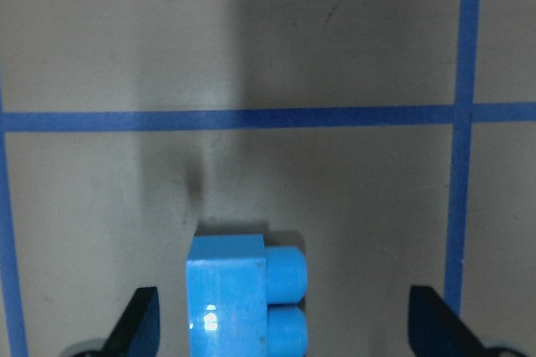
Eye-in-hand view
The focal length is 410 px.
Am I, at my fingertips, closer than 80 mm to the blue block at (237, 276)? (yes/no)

Yes.

